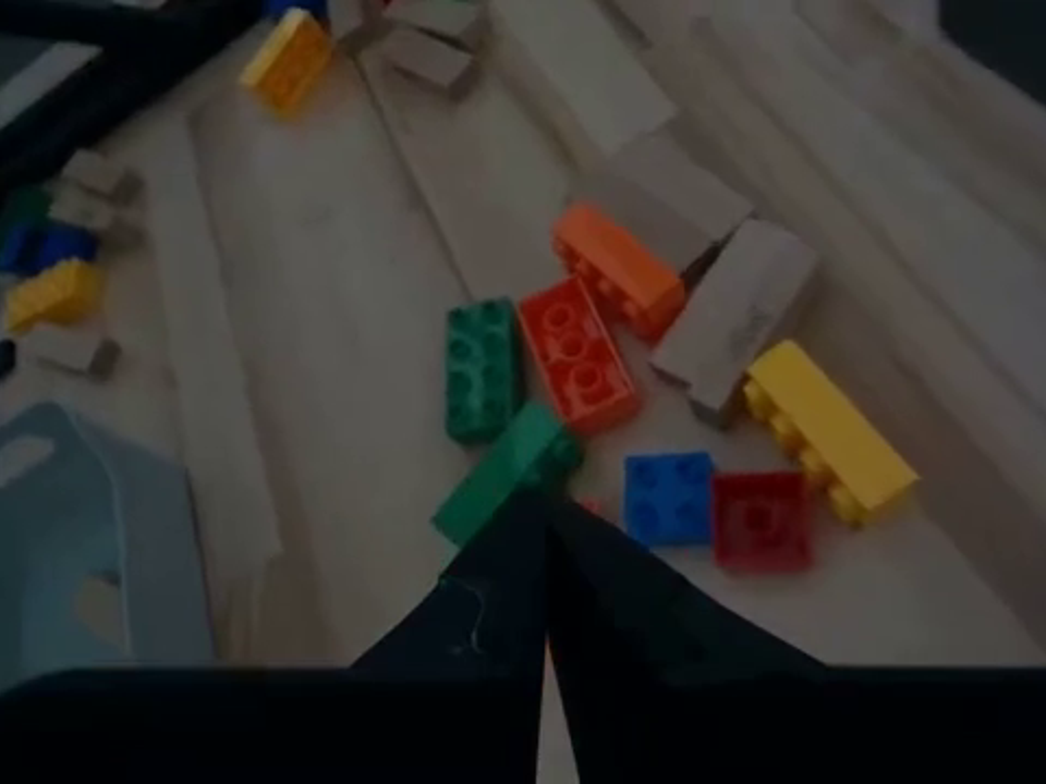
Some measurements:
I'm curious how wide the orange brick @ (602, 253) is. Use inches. 1.0 in
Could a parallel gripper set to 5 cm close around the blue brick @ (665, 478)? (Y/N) Y
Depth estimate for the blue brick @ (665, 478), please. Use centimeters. 26.7 cm
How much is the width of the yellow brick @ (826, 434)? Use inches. 1.1 in
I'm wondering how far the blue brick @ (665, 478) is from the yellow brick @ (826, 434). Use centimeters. 5.8 cm
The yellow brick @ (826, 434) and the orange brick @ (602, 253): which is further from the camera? The orange brick
